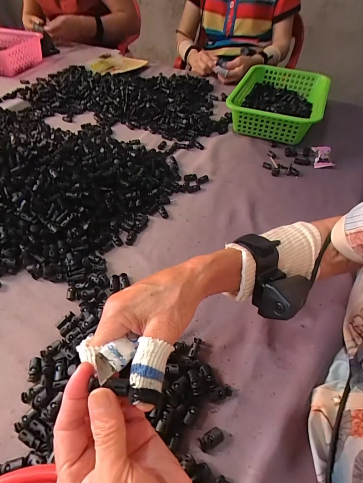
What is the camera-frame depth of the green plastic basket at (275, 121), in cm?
71.8
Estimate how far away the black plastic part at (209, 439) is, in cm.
29.5
